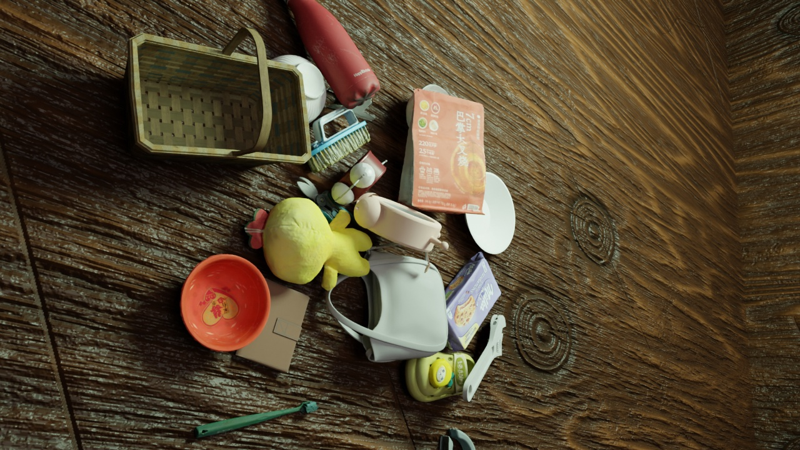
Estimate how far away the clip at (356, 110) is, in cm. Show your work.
Edges: (327, 108), (372, 101)
Physical span: about 8.0 cm
Span in pixels = sqrt((372 - 327)^2 + (108 - 101)^2) = 46 px
Focal length: about 570 px
Distance = focal length * physical span / span in pixels = 570 * 8.0 / 46 = 99.1 cm
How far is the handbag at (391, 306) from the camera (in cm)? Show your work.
Edges: (326, 304), (445, 304)
Physical span: about 20.3 cm
Span in pixels = 445 - 326 = 119 px
Distance = focal length * physical span / span in pixels = 570 * 20.3 / 119 = 97.2 cm
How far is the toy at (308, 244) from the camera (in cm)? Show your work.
Edges: (247, 224), (370, 248)
Physical span: about 19.2 cm
Span in pixels = sqrt((370 - 247)^2 + (248 - 224)^2) = 125 px
Distance = focal length * physical span / span in pixels = 570 * 19.2 / 125 = 87.6 cm
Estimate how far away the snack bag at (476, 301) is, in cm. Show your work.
Edges: (480, 252), (454, 350)
Physical span: about 20.0 cm
Span in pixels = sqrt((480 - 454)^2 + (350 - 252)^2) = 101 px
Distance = focal length * physical span / span in pixels = 570 * 20.0 / 101 = 112.9 cm
